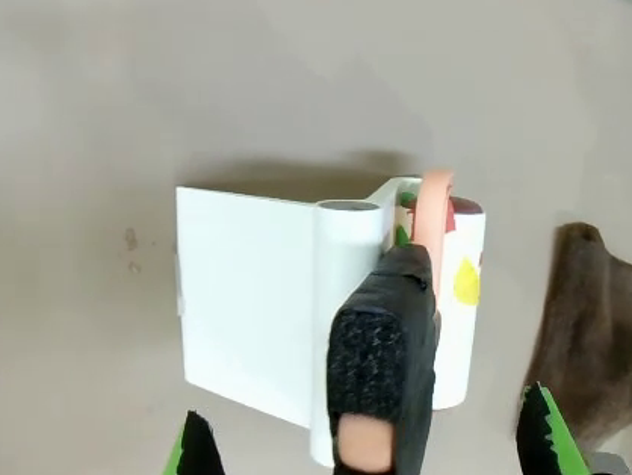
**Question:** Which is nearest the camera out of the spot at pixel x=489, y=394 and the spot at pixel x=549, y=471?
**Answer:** The spot at pixel x=549, y=471.

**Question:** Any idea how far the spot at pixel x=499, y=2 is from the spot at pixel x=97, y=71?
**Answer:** 22.5 cm.

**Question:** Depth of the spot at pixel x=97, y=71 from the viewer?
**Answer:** 23.1 cm.

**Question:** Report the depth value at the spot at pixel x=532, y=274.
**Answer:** 34.5 cm.

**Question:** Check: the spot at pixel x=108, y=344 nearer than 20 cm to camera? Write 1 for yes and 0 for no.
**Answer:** 0

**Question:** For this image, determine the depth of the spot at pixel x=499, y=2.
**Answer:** 29.2 cm.

